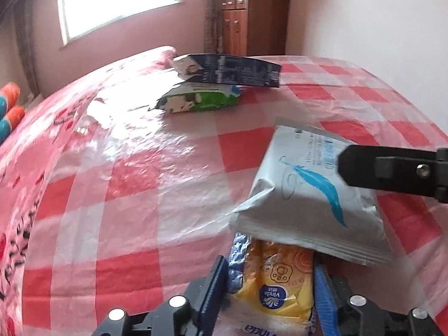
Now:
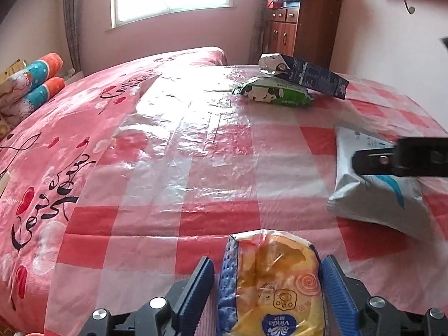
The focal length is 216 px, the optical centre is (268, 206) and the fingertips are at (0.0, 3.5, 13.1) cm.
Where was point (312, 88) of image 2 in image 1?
[236, 83]
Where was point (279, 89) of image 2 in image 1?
[196, 94]
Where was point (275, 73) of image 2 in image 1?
[186, 78]
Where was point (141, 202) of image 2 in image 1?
[66, 261]
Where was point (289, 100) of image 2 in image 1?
[208, 103]
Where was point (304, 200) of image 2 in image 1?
[208, 241]
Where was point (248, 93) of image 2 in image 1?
[164, 106]
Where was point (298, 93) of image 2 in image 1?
[217, 93]
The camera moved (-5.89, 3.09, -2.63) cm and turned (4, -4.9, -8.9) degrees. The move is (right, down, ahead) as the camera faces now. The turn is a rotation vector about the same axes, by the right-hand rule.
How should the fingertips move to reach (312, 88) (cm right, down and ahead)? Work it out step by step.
In image 1: (236, 83)
Lens distortion: too large to triangulate
Estimated depth ≈ 26.4 cm
Right of the camera ≈ 6.2 cm
Down from the camera ≈ -16.4 cm
From the fingertips = (right, down, depth) - fingertips = (6.2, -16.4, 26.4) - (0.0, 3.5, 13.1) = (6.2, -19.9, 13.3) cm
Would closing now pinch that exact spot? no
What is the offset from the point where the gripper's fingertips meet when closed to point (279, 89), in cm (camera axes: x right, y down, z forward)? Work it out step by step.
In image 1: (196, 94)
Lens distortion: too large to triangulate
Estimated depth ≈ 25.2 cm
Right of the camera ≈ 1.5 cm
Down from the camera ≈ -15.3 cm
From the fingertips = (right, down, depth) - fingertips = (1.5, -15.3, 25.2) - (0.0, 3.5, 13.1) = (1.5, -18.8, 12.1) cm
Would closing now pinch that exact spot? no
